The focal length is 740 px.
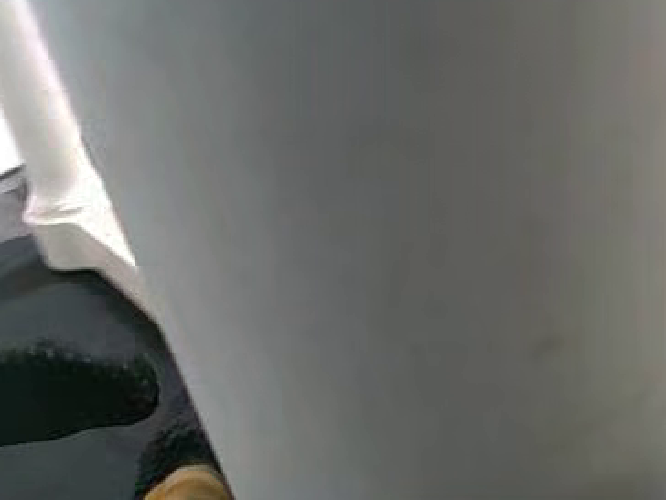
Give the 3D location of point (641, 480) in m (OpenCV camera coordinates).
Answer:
(0.027, 0.020, 0.064)

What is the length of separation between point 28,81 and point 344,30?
0.409 meters

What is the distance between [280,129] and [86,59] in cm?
1.6

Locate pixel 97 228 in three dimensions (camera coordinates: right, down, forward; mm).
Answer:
(-127, -13, 418)

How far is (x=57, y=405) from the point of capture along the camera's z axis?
22.0 centimetres

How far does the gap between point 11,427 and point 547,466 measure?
19.1 centimetres

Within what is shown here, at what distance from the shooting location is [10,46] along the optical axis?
1.303 feet

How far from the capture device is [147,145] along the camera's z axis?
0.055 meters

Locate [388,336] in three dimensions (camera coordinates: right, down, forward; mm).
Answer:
(4, 6, 56)

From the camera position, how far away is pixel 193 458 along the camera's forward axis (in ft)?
0.263

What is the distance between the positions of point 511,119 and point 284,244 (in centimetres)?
1.8

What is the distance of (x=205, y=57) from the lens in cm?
4.8

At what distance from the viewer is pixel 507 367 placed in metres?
0.057

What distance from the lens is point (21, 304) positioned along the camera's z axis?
1.372 ft

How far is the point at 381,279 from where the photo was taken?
0.053 metres

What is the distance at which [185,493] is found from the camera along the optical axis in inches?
3.01
